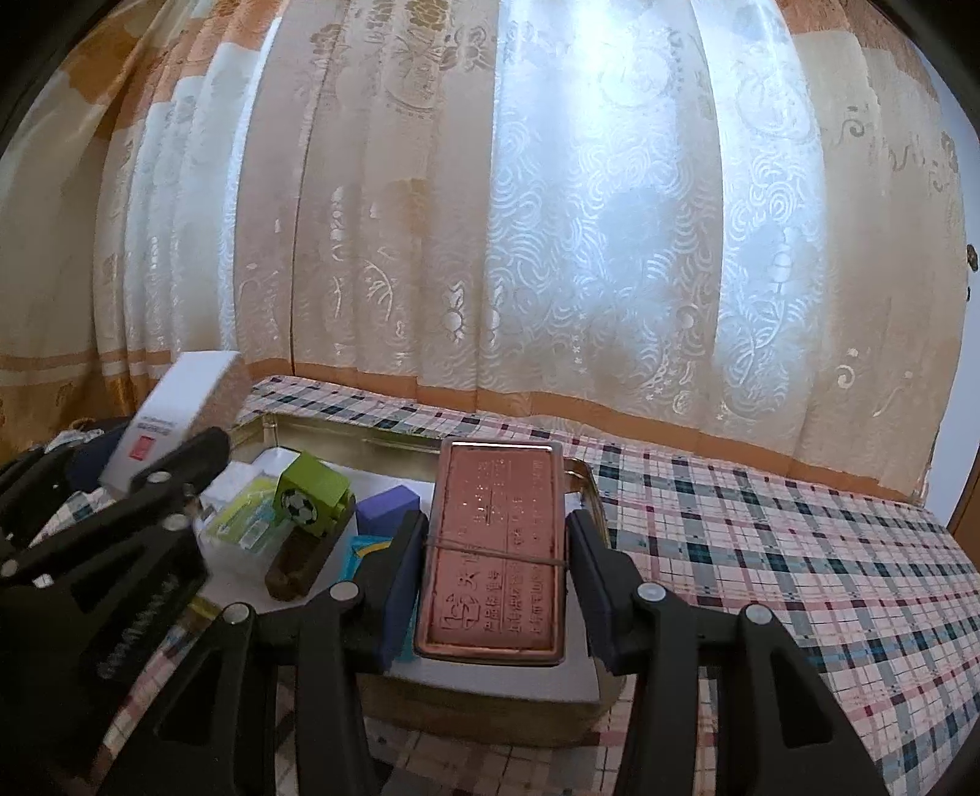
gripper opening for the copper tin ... 4.0 centimeters
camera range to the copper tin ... 9.3 centimeters
